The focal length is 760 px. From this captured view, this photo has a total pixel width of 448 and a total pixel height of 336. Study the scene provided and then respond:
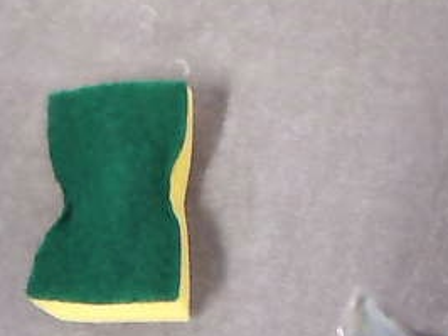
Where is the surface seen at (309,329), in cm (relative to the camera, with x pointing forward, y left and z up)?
(31.3, -3.4, -6.5)

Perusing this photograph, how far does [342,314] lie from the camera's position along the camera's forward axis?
313mm

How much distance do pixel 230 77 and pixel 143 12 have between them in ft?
0.207

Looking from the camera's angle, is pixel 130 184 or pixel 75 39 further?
pixel 75 39

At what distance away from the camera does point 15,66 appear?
1.300 ft

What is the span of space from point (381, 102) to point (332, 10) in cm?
5.4

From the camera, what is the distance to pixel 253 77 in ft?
1.188

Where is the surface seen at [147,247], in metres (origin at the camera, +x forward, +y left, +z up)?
(0.304, 0.031, -0.032)

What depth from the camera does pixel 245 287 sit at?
1.066 feet

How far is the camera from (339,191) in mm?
332

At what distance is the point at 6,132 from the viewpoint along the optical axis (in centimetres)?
38.1

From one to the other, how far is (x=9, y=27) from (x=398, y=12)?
20.2 cm

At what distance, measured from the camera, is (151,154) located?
0.321 metres

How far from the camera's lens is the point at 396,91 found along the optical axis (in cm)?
34.4

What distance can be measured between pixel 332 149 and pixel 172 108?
72 mm

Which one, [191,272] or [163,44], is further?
[163,44]

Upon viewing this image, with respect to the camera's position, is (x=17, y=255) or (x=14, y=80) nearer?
(x=17, y=255)
